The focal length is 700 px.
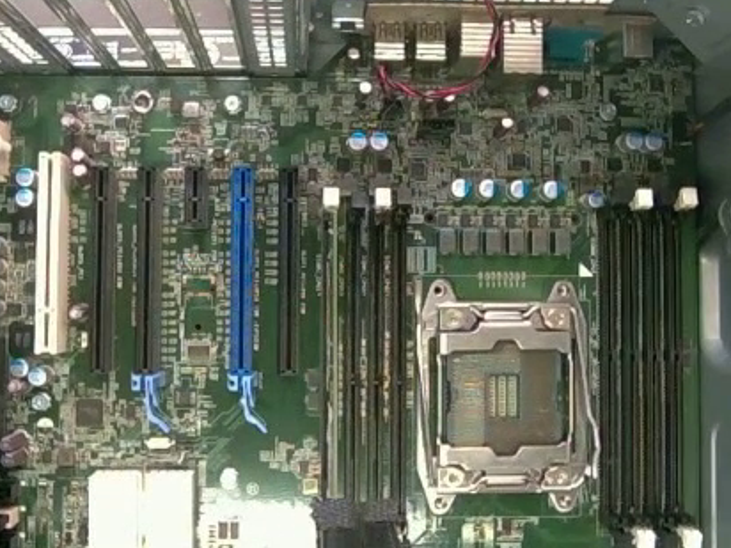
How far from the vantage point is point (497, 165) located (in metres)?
0.320

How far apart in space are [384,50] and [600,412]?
187 millimetres

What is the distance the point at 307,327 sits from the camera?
0.310 meters

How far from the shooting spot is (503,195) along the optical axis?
31.9cm

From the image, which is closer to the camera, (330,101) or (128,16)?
(128,16)

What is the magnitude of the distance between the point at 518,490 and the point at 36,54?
0.278 metres

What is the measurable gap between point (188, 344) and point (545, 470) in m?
0.167

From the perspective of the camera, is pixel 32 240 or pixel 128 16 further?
pixel 32 240

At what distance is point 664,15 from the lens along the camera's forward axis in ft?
0.896

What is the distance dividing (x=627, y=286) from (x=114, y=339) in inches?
9.07

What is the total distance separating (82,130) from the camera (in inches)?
11.92

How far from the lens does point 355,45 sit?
1.023 feet

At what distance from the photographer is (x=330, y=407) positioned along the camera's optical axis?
0.309m

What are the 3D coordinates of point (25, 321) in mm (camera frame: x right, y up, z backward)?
(-150, -21, -298)

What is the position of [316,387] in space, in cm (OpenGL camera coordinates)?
(-2.2, -5.0, -31.0)

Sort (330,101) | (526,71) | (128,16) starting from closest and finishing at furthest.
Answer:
(128,16) → (526,71) → (330,101)

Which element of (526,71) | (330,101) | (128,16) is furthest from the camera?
(330,101)

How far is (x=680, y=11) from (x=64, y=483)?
0.315m

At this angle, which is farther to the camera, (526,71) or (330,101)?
(330,101)

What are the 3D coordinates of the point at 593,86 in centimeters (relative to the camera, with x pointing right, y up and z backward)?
(10.4, 8.7, -32.6)

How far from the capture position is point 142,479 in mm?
294

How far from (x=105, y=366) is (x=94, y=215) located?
0.065 meters

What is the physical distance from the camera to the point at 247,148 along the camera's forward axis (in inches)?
12.20
